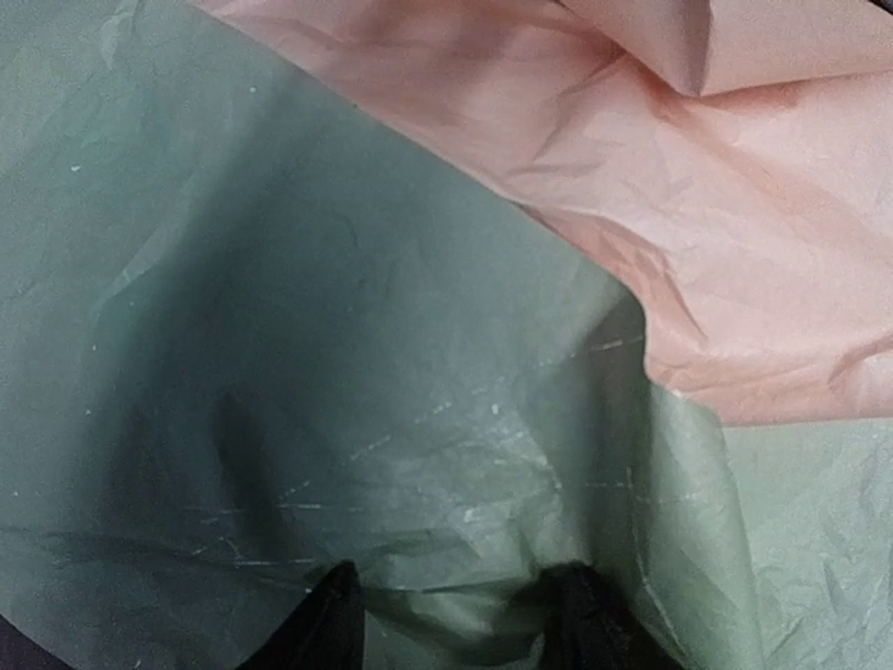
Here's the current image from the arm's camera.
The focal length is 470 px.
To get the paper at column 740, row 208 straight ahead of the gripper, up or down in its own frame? Move the gripper up.
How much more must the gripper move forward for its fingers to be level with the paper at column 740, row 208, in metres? It's 0.046 metres.
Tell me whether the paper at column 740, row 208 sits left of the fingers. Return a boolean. false
